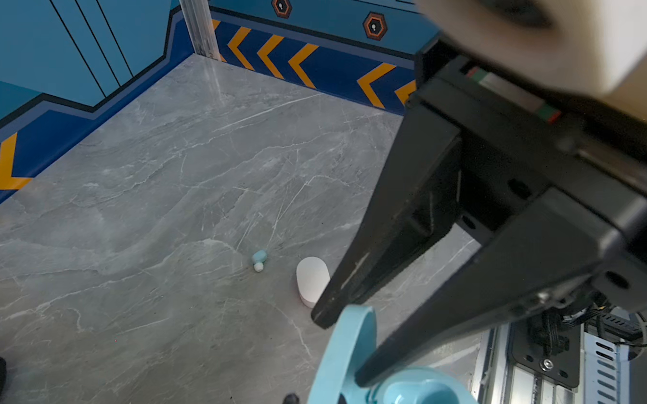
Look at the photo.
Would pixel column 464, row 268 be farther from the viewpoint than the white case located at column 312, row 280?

nope

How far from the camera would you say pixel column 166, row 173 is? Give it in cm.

53.2 cm

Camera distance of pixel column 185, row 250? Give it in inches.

17.5 in

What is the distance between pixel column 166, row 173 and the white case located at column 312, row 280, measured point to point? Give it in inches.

12.3 in

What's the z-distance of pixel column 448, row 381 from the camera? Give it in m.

0.116 m

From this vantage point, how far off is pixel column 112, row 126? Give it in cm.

60.4 cm

